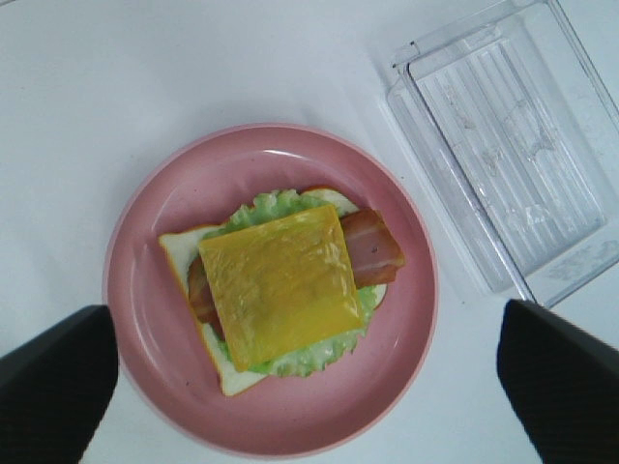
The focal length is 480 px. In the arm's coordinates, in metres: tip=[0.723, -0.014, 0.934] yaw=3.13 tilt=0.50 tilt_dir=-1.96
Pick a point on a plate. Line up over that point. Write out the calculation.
Plate: at (288, 416)
Spot straight below the gripper: (244, 290)
Gap right in the picture ≈ 0.033 m
Gap up in the picture ≈ -0.082 m
Picture right, in the arm's axes = (cos(yaw), sin(yaw)) = (cos(3.13), sin(3.13)) = (-1.000, 0.012)
Picture up, in the arm's axes = (-sin(yaw), cos(yaw)) = (-0.012, -1.000)
Move = gap right × picture right + gap up × picture up = 0.033 × (-1.000, 0.012) + (-0.082) × (-0.012, -1.000) = (-0.032, 0.082) m
Target = tip + move = (0.723, -0.014) + (-0.032, 0.082) = (0.691, 0.068) m
Distance to move = √((-0.032)² + 0.082²) = 0.088 m
Already lined up (within 0.02 m)? 0.088 ≥ 0.02, so no
